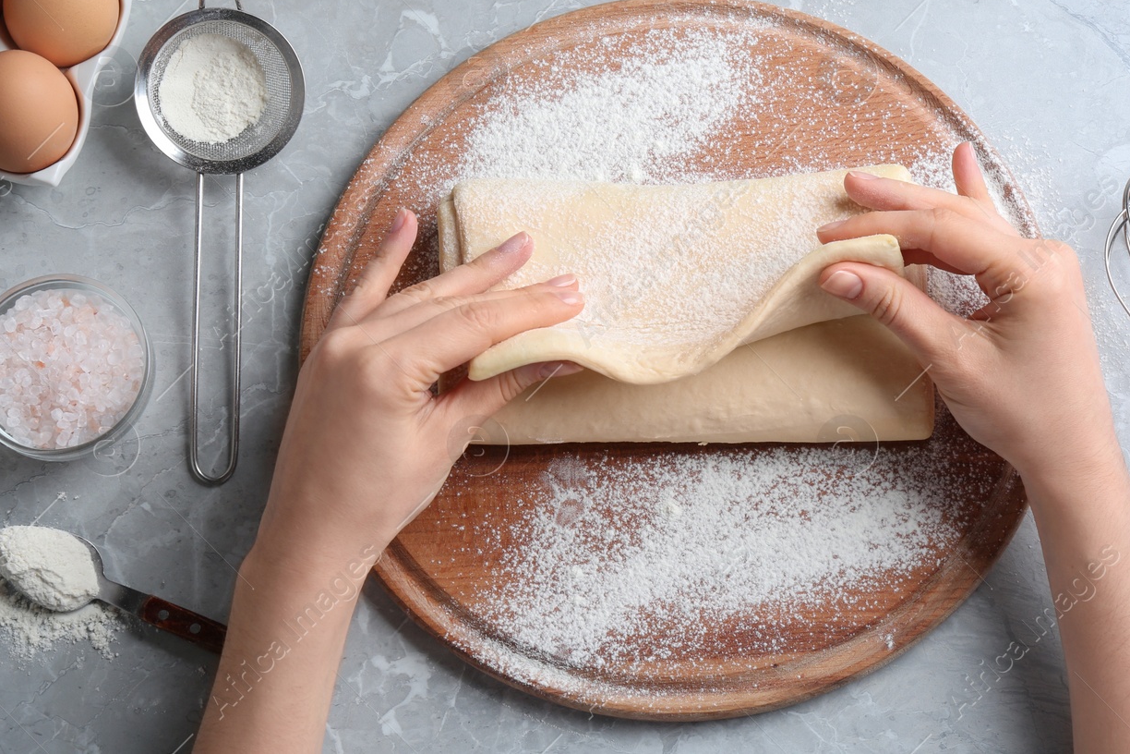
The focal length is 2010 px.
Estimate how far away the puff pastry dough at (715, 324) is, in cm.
85.2
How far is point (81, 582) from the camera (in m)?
0.871
